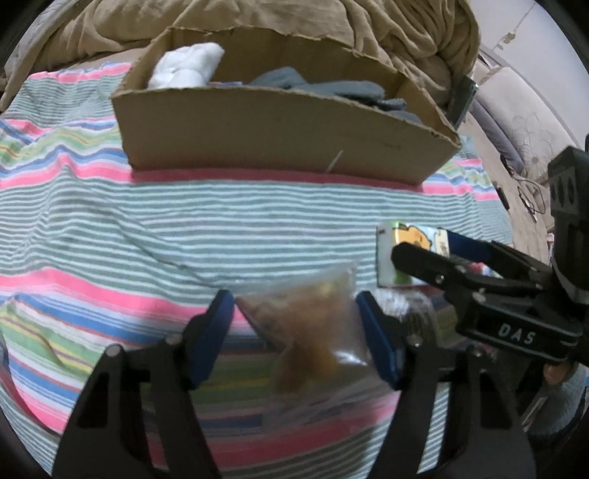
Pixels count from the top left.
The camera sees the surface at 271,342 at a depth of 4.2 inches.
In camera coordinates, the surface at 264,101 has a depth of 3.8 inches.
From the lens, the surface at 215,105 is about 3.6 inches away.
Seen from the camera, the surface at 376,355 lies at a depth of 3.2 inches.
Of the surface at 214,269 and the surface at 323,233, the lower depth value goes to the surface at 214,269.
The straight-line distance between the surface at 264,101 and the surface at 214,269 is 3.5 inches.
